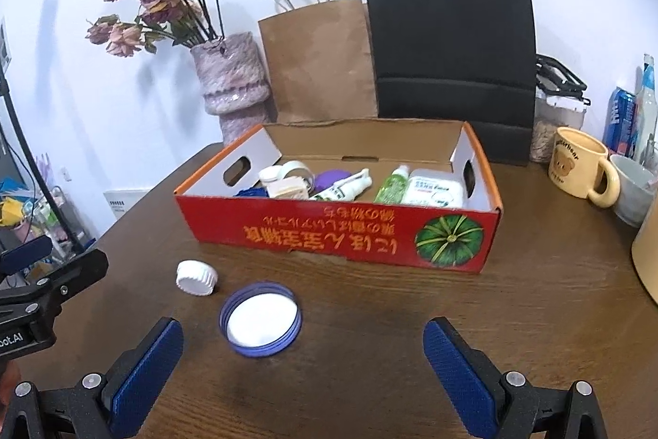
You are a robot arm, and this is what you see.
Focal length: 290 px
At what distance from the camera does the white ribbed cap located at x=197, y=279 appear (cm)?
roughly 24.7 centimeters
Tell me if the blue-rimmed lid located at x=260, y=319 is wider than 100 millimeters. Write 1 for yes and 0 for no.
0
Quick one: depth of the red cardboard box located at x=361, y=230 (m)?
roughly 0.241 meters
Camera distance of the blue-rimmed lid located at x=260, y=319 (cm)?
roughly 23.5 centimeters
